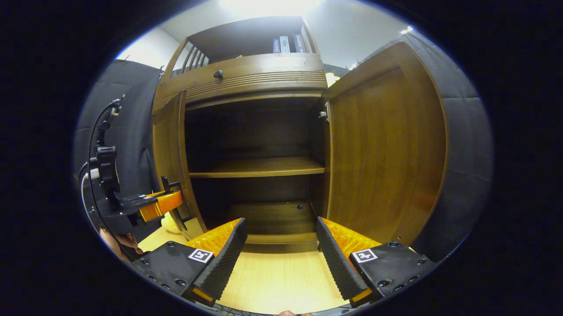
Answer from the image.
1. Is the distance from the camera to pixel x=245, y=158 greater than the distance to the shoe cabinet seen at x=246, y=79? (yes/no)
yes
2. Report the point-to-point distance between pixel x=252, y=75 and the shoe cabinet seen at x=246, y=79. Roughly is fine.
It comes to 19 millimeters.
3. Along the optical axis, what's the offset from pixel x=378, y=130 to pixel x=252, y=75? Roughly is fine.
by 134 millimeters
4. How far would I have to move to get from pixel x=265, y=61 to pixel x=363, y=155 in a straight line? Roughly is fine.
About 348 millimeters apart.
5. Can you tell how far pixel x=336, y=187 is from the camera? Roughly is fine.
Roughly 304 millimeters.
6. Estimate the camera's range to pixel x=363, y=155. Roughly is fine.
Estimated at 196 millimeters.
